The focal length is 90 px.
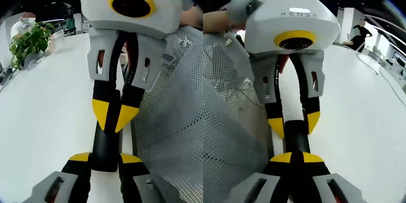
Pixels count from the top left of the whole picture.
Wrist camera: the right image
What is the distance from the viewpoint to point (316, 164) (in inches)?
2.62

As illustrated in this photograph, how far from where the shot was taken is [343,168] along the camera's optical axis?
115 mm

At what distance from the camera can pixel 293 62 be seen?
104mm

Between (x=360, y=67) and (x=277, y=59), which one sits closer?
(x=277, y=59)

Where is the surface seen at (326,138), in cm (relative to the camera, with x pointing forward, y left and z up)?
(15.1, -4.0, -6.8)

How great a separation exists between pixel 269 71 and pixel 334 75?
259 mm

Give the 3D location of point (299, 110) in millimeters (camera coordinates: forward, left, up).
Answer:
(185, 11, -19)

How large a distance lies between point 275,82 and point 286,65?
0.231 meters

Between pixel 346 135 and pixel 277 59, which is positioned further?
pixel 346 135

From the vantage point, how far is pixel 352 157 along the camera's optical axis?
0.424ft

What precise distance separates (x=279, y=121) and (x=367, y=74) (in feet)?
1.615

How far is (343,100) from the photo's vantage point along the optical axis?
0.220 m

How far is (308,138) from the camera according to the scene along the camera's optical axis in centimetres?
15.0

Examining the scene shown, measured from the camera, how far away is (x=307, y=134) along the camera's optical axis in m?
0.150

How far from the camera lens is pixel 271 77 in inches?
3.79

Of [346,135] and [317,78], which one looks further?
[346,135]

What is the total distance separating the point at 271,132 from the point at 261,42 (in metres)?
0.145
